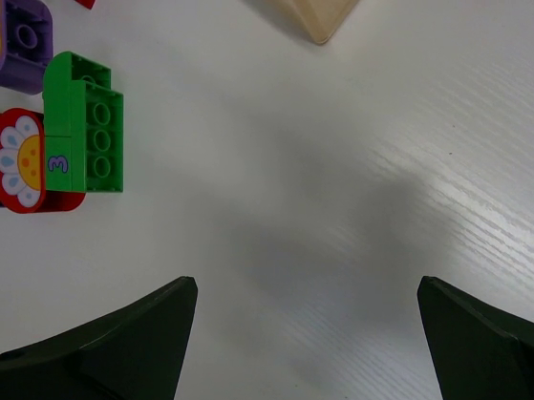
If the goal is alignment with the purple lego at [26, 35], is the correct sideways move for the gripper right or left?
left
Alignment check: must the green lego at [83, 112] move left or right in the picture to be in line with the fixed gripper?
right
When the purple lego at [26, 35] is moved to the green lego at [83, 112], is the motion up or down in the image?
down
